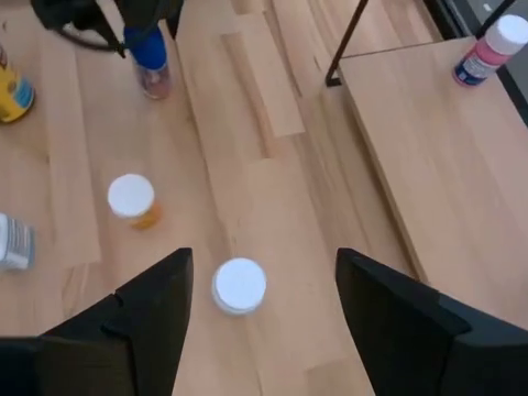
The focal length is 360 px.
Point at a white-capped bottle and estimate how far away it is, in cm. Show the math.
Pixel: (240, 285)
Opposite edges: (238, 257), (238, 315)
Size in the image = 315 - 257 = 58 px
True size ~ 4.9 cm
Distance = focal length * true size / size in the image = 360 * 4.9 / 58 = 30.4 cm
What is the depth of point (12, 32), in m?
0.495
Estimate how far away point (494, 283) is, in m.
0.365
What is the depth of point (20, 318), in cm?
37.4
